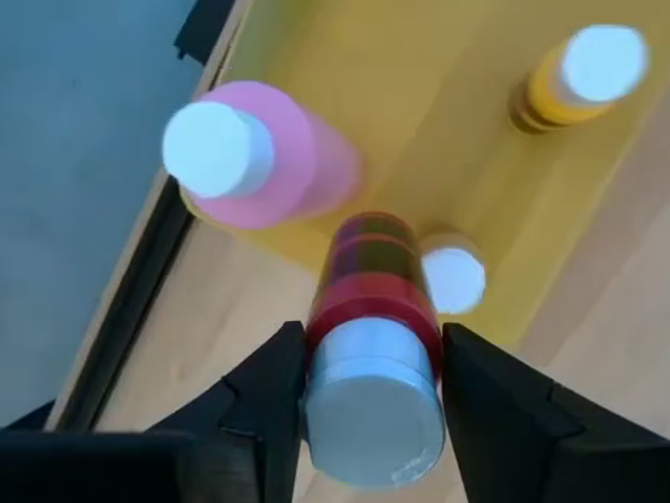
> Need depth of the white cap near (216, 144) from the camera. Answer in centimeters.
The image puts the white cap near (216, 144) at a depth of 13.1 centimetres.
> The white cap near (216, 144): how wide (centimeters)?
To grasp the white cap near (216, 144), the gripper must open about 3.3 centimetres.
